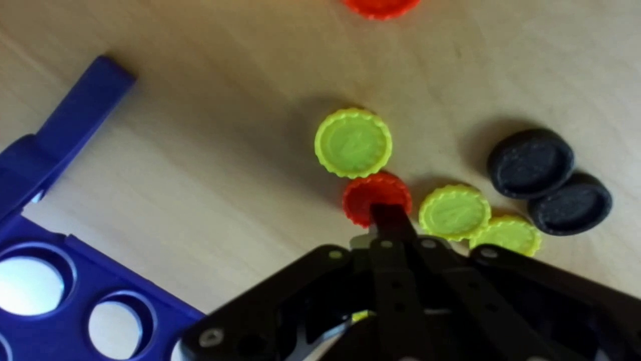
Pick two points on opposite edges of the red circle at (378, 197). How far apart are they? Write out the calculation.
Real span ~ 3.2 cm
Edges: (342, 209), (408, 188)
Span in pixels = sqrt((408 - 342)**2 + (209 - 188)**2) = 69 px
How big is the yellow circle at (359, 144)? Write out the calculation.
Real span ~ 3.2 cm
Edges: (315, 137), (392, 150)
Span in pixels = sqrt((392 - 315)**2 + (150 - 137)**2) = 78 px
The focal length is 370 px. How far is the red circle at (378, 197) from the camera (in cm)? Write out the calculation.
Distance from the camera = focal length * real span / span in pixels = 370 * 3.2 / 69 = 17.2 cm
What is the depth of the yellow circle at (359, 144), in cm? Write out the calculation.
Distance from the camera = focal length * real span / span in pixels = 370 * 3.2 / 78 = 15.2 cm
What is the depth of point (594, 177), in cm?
15.5
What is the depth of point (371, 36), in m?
0.129
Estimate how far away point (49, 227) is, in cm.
21.5
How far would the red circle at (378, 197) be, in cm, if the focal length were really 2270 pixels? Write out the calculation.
Distance from the camera = focal length * real span / span in pixels = 2270 * 3.2 / 69 = 105.3 cm
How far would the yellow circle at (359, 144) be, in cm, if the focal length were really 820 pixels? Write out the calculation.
Distance from the camera = focal length * real span / span in pixels = 820 * 3.2 / 78 = 33.6 cm
